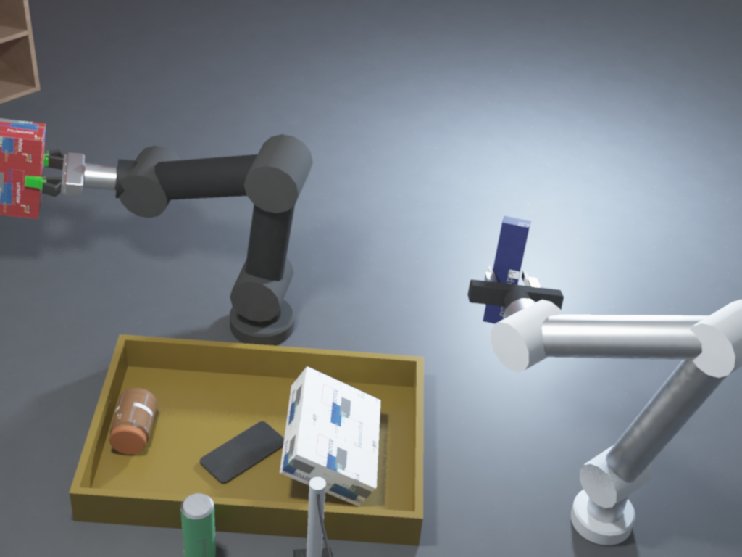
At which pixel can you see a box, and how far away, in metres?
(508, 260), 1.943 metres

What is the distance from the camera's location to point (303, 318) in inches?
94.12

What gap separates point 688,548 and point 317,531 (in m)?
0.670

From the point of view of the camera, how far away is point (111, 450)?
2070mm

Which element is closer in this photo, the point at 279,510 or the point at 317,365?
the point at 279,510

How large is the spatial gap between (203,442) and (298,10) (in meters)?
1.815

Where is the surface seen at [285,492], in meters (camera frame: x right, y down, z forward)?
(-0.155, 0.384, 2.021)

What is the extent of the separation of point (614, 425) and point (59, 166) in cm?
122.6

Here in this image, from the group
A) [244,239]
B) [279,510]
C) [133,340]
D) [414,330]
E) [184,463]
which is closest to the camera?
[279,510]

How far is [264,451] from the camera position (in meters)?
2.081

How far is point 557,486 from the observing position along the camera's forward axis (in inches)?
81.71

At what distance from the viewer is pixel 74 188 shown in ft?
7.244

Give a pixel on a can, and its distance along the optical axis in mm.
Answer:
[198, 526], 1815 mm

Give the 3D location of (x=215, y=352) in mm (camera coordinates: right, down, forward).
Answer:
(-306, 146, 2210)

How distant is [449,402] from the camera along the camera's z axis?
2225 millimetres

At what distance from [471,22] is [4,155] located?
1789 millimetres

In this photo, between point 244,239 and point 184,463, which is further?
point 244,239

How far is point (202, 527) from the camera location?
5.973 ft

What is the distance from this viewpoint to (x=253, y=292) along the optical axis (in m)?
2.235
